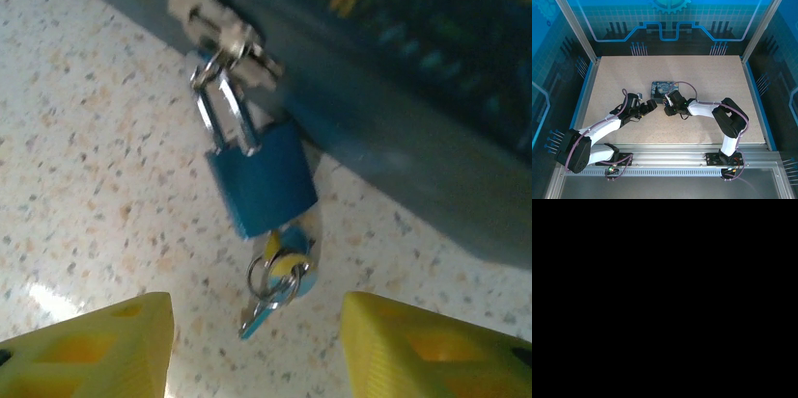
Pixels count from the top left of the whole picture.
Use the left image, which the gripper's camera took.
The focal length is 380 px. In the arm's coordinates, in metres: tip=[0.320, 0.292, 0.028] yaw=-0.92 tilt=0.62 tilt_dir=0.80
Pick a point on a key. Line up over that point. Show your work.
Key: pixel (274, 285)
Where the gripper would land: (261, 299)
Gap right in the image ≈ 0.003 m
Gap up in the image ≈ 0.004 m
Image right, in the arm's axes = (cos(yaw), sin(yaw)) = (cos(-0.92), sin(-0.92)) = (0.606, -0.796)
Image up, in the arm's axes = (-sin(yaw), cos(yaw)) = (0.796, 0.606)
Move = gap right × image right + gap up × image up = 0.003 × (0.606, -0.796) + 0.004 × (0.796, 0.606) = (0.005, 0.000) m
Goal = tip + move = (0.320, 0.292) + (0.005, 0.000) = (0.325, 0.292) m
Distance to move = √(0.005² + 0.000²) = 0.005 m
Already lined up (within 0.02 m)? 0.005 < 0.02, so yes
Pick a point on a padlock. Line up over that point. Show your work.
Padlock: pixel (263, 181)
Where the gripper would land: (261, 299)
Gap right in the image ≈ 0.003 m
Gap up in the image ≈ 0.032 m
Image right, in the arm's axes = (cos(yaw), sin(yaw)) = (cos(-0.92), sin(-0.92)) = (0.606, -0.796)
Image up, in the arm's axes = (-sin(yaw), cos(yaw)) = (0.796, 0.606)
Move = gap right × image right + gap up × image up = 0.003 × (0.606, -0.796) + 0.032 × (0.796, 0.606) = (0.027, 0.017) m
Goal = tip + move = (0.320, 0.292) + (0.027, 0.017) = (0.347, 0.309) m
Distance to move = √(0.027² + 0.017²) = 0.032 m
Already lined up (within 0.02 m)? 0.032 ≥ 0.02, so no
